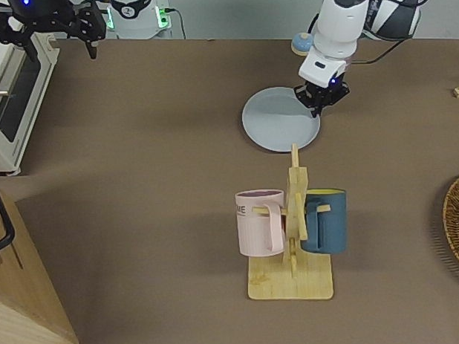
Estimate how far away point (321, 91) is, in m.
1.02
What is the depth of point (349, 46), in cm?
88.6
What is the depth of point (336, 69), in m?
0.90
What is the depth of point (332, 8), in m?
0.82
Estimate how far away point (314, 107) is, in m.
1.06
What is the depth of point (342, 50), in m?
0.89
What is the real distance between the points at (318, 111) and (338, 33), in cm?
27.2
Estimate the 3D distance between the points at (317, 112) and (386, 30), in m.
0.27
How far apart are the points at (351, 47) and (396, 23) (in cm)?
9.5
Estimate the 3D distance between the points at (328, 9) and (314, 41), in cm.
9.6
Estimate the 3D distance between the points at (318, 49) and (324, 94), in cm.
15.5
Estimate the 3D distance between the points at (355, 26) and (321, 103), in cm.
25.7
